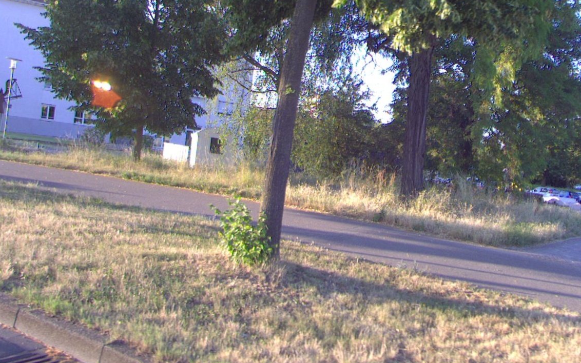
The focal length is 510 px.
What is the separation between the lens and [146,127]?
695 inches

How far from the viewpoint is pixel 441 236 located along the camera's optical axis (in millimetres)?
11000

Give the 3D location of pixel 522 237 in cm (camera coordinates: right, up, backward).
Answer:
(530, -123, -1101)

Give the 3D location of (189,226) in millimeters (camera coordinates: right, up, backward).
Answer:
(-1686, -730, -8938)

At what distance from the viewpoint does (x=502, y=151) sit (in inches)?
908

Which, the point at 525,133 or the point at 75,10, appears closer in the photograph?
the point at 75,10

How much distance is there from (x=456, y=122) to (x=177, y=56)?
40.5 ft

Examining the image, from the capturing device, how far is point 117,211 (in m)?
9.57

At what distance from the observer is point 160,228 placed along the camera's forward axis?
27.8ft

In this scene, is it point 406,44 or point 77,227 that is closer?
point 406,44

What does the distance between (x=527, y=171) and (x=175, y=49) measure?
16.0 m

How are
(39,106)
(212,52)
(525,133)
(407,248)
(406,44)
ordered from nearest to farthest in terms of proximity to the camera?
(406,44)
(407,248)
(212,52)
(525,133)
(39,106)

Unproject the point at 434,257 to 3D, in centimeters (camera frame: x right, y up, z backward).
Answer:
(253, -128, -864)

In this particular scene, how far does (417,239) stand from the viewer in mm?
10206

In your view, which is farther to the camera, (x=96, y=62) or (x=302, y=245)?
(x=96, y=62)

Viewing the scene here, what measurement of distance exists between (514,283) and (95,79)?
13750mm

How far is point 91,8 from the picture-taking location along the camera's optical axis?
639 inches

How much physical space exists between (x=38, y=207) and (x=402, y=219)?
7.29 metres

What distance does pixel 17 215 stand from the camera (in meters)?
8.13

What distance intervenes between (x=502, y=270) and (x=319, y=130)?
15198 millimetres

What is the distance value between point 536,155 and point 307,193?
1202 centimetres

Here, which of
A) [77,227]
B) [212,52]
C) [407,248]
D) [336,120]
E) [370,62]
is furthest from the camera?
[336,120]

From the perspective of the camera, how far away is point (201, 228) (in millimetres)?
8751
